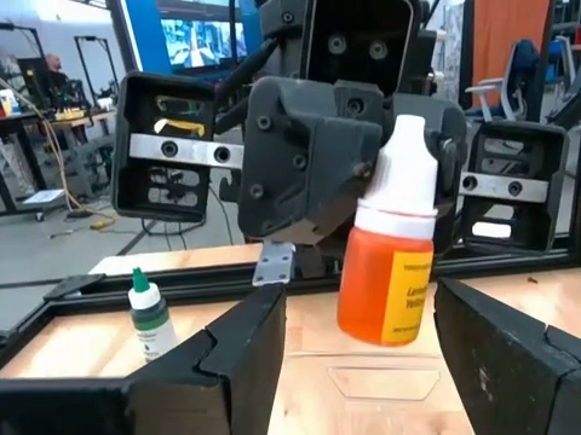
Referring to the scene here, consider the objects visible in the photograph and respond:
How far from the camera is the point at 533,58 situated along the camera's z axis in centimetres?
295.3

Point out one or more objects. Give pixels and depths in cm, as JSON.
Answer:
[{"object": "food coloring bottle", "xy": [387, 261], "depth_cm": 7.4}]

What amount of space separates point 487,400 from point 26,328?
0.562 metres

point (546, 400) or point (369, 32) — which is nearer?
point (546, 400)

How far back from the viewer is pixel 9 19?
4.078 m

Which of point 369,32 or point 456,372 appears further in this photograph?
point 369,32

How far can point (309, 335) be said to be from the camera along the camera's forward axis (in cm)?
42.7

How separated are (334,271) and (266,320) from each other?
0.451 m

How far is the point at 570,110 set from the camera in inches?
16.28

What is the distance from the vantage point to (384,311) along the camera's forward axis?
2.96 inches

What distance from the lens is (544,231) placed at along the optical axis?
15.2cm

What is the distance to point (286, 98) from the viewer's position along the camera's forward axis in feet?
0.415

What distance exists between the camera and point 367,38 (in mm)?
166

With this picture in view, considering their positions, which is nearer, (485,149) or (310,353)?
(485,149)

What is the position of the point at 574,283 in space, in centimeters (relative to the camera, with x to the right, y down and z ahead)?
(33.9, 7.9, 43.9)

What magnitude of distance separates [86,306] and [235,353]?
0.543 metres

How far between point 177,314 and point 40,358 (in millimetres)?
151

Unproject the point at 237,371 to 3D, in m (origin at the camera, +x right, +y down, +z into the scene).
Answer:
(-0.009, 0.026, 0.065)
